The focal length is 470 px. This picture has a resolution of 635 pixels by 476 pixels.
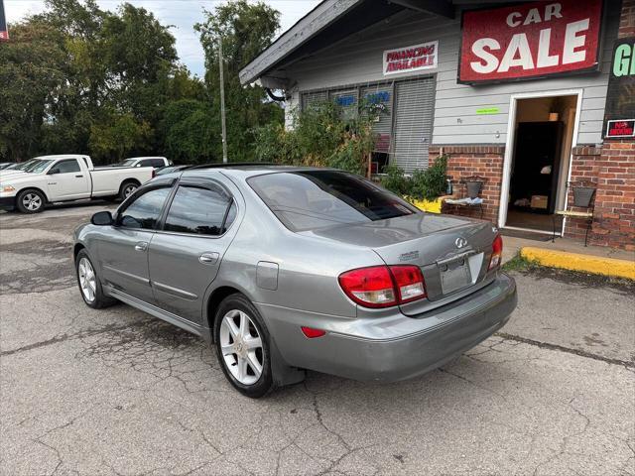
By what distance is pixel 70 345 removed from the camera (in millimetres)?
4082

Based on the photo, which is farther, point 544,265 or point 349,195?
point 544,265

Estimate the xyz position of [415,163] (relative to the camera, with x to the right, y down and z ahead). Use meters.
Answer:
(1.91, -1.46, 9.18)

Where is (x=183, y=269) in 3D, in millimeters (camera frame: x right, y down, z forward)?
(-990, 230, 3457)

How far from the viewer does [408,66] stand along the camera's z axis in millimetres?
8898

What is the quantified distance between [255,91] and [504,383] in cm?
3658

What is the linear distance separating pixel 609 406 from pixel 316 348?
195 cm

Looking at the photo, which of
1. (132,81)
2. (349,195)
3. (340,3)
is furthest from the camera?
(132,81)

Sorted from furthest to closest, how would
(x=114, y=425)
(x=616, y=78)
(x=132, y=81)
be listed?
(x=132, y=81)
(x=616, y=78)
(x=114, y=425)

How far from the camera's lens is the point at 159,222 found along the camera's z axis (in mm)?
3873

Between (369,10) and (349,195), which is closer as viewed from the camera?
(349,195)

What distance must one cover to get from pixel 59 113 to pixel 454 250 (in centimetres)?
2996

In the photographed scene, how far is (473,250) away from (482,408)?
997 millimetres

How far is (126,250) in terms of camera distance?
412cm

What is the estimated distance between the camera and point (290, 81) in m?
11.5

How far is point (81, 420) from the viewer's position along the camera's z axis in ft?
9.56

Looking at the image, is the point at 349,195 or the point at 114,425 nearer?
the point at 114,425

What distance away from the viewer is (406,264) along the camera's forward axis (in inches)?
102

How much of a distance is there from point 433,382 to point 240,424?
1.37m

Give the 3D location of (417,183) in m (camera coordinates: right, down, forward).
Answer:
(1.80, -0.98, 8.48)

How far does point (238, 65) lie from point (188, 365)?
38.5 metres

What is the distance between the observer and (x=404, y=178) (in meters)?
8.73

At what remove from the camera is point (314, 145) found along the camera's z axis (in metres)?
9.29
